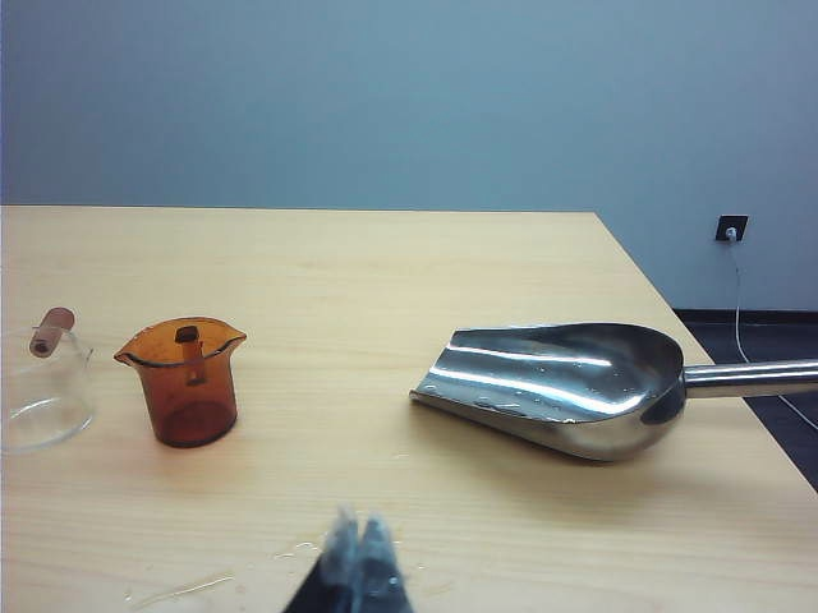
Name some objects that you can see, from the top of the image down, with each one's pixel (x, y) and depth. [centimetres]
1. black power outlet: [726, 221], 192.2 cm
2. amber glass cup: [182, 365], 32.4 cm
3. metal scoop: [594, 391], 36.7 cm
4. clear glass cup: [46, 401], 38.9 cm

